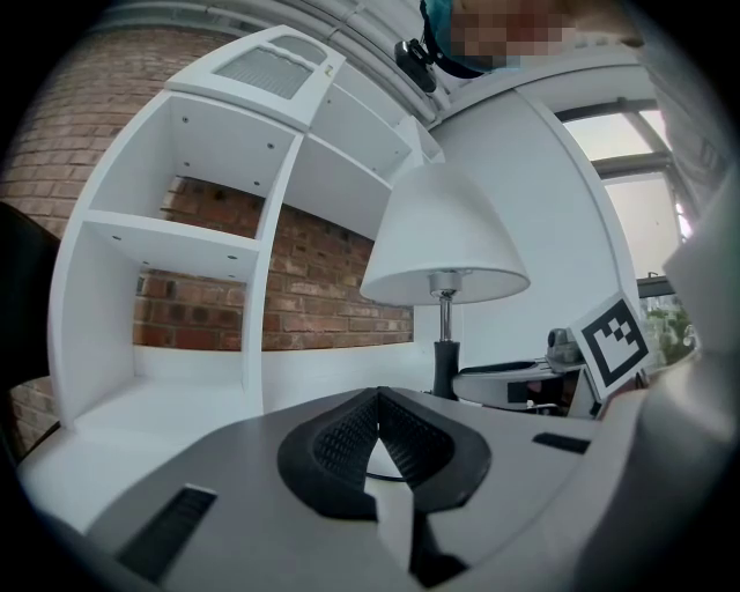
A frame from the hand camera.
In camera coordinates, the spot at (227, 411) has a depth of 11.1 in.
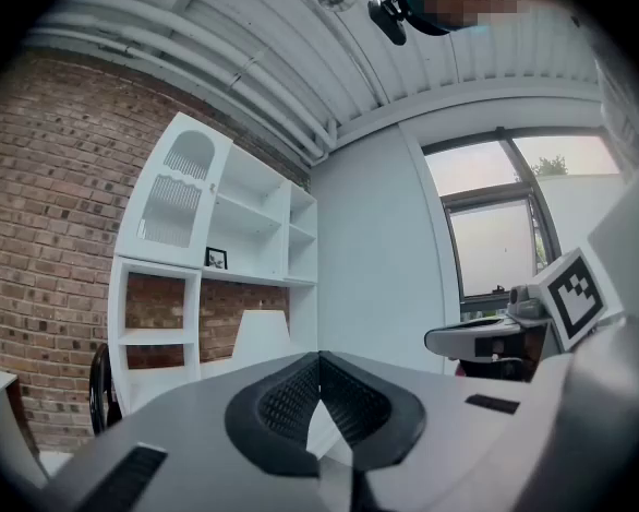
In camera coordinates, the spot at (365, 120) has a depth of 53.4 in.
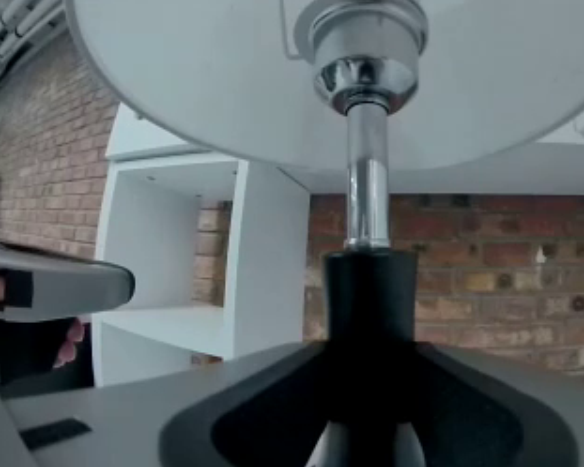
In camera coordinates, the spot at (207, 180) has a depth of 19.0 in.
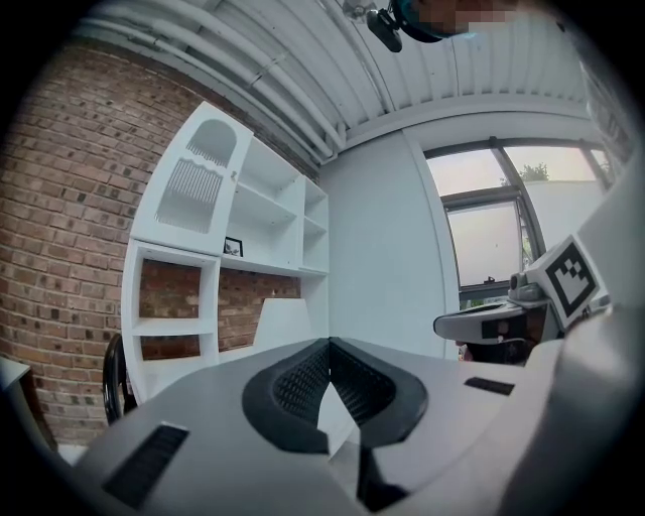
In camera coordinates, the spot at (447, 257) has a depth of 34.7 in.
